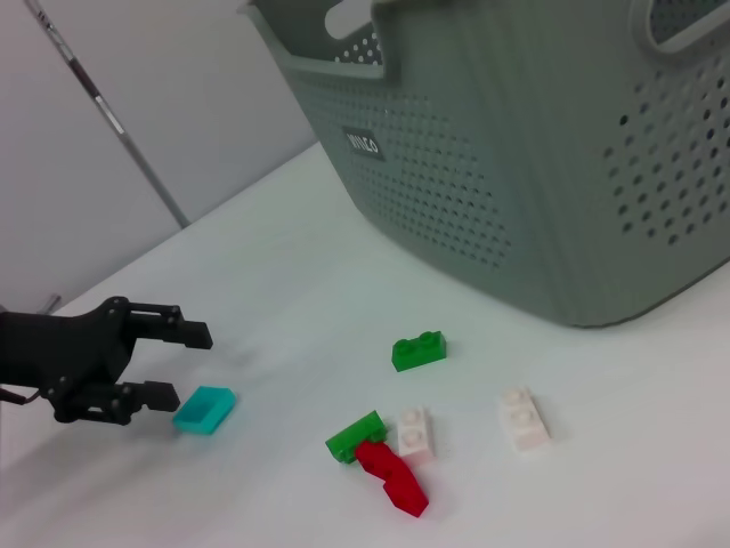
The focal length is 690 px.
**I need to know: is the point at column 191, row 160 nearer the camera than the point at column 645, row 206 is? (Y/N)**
N

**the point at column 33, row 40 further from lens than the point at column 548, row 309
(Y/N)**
Y

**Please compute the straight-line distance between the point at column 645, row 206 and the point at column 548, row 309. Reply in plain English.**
My estimate is 3.1 inches.

